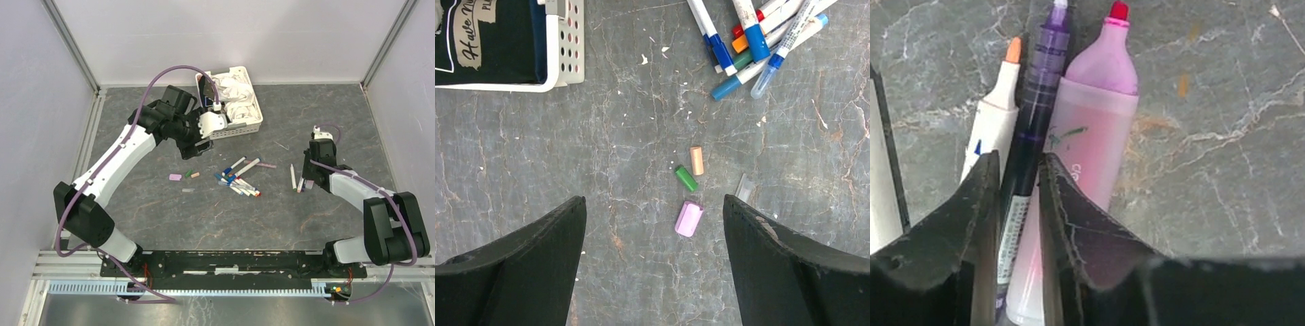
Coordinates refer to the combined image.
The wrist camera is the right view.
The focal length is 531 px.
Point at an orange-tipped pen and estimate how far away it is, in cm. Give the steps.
Location: (996, 114)
Edges: (976, 106), (1016, 116)
Apparent size = √((1016 - 976)² + (116 - 106)²) = 41 px
Physical size ≈ 1.2 cm
Distance from the camera = focal length × physical size / apparent size = 531 × 1.2 / 41 = 15.5 cm
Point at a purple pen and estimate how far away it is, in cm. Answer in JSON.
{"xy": [1044, 71], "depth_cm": 15.6}
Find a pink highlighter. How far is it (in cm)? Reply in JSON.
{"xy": [1093, 114], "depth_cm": 15.0}
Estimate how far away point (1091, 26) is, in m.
0.16
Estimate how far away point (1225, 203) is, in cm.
16.9
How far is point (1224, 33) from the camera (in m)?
0.16
